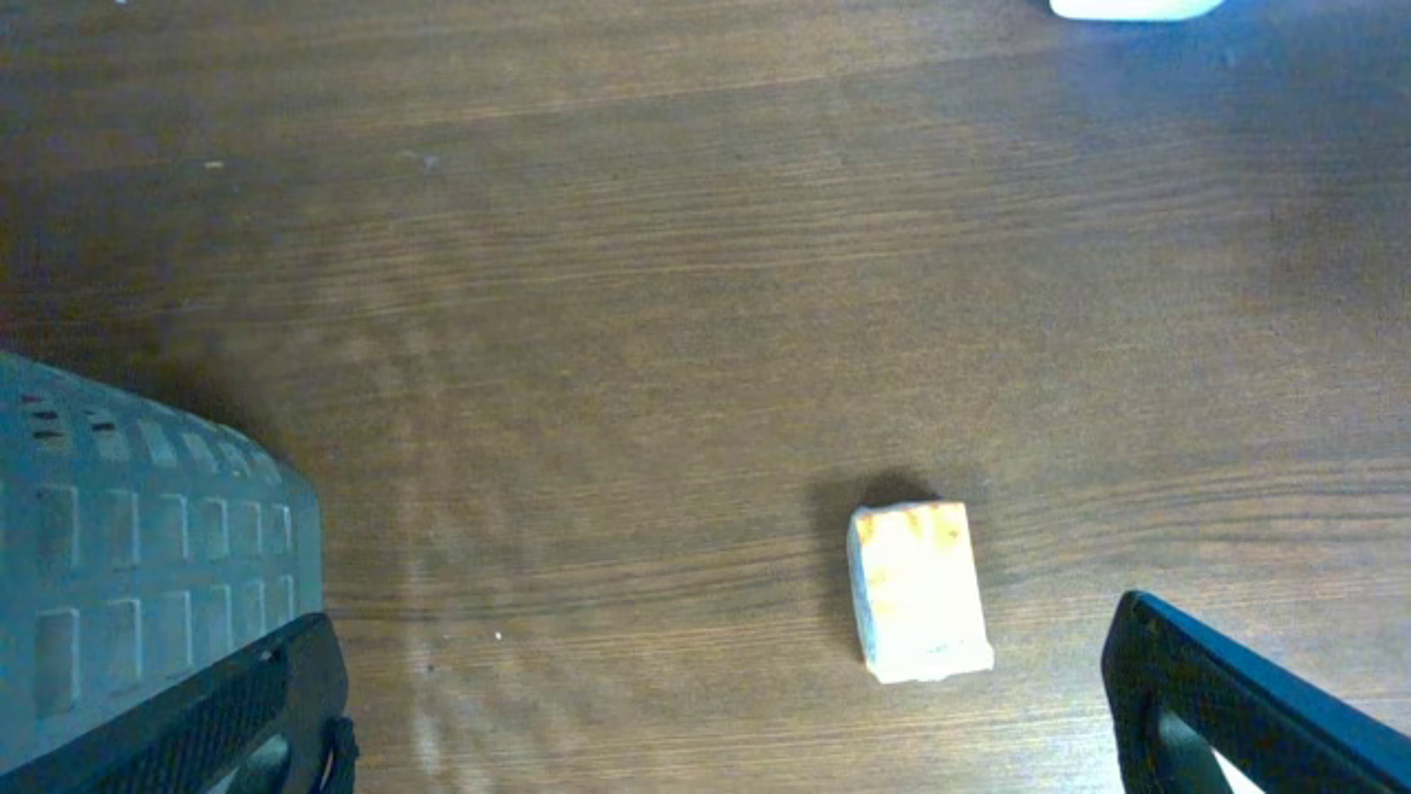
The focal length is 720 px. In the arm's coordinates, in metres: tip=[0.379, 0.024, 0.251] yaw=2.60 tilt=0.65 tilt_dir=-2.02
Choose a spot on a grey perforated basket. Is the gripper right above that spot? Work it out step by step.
Grey perforated basket: at (159, 521)
Where the gripper would land: (745, 569)
Gap right in the picture ~ -0.194 m
Gap up in the picture ~ 0.018 m
Picture right, in the arm's axes = (cos(yaw), sin(yaw)) = (cos(2.60), sin(2.60)) = (-0.857, 0.516)
Picture up, in the arm's axes = (-sin(yaw), cos(yaw)) = (-0.516, -0.857)
Move = gap right * picture right + gap up * picture up = -0.194 * (-0.857, 0.516) + 0.018 * (-0.516, -0.857) = (0.157, -0.116) m
Target = tip + move = (0.379, 0.024) + (0.157, -0.116) = (0.536, -0.092) m
Length of the move = sqrt(0.157**2 + (-0.116)**2) = 0.195 m
Lined up (within 0.02 m)? 0.195 >= 0.02, so no
